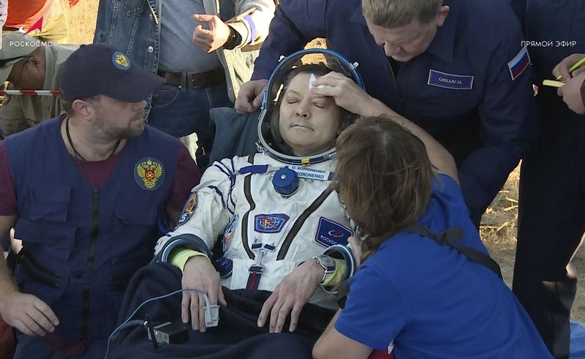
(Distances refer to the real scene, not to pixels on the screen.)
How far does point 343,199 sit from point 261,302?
1.98 ft

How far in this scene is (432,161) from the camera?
250cm

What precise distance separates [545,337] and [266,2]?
1.97 metres

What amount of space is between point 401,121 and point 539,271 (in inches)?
38.2

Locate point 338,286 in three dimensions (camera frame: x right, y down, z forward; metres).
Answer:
(0.15, 0.35, 2.35)

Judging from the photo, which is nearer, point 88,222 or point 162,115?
point 88,222

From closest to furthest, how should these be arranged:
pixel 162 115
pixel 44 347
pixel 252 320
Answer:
pixel 252 320 → pixel 44 347 → pixel 162 115

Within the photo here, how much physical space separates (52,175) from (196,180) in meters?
0.55

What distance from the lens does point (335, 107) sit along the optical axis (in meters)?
2.79

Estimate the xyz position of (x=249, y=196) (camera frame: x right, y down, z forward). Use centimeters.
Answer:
(-16, 6, 272)

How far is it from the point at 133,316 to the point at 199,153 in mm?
1304

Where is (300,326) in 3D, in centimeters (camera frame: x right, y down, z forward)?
(2, 47, 231)

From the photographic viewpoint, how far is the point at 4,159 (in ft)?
8.55

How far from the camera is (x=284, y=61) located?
294cm

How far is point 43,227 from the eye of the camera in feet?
8.68

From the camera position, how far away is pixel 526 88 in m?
2.66

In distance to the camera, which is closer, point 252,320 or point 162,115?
point 252,320

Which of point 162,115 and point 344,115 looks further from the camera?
point 162,115

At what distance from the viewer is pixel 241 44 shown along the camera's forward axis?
3.29 metres

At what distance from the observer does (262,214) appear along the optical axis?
263 cm

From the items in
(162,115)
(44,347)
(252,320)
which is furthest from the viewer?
(162,115)

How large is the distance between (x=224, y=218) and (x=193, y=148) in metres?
1.49

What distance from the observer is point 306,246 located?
2.54m
